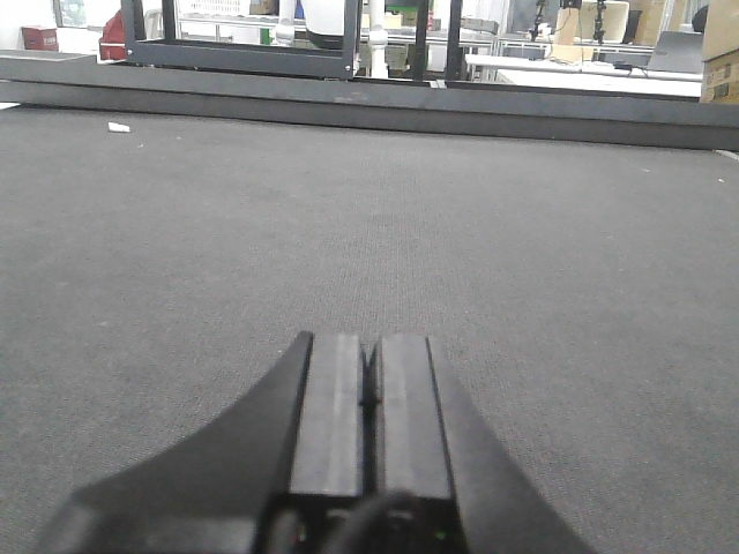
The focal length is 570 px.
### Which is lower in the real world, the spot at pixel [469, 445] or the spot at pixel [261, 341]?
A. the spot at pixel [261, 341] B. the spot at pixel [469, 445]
A.

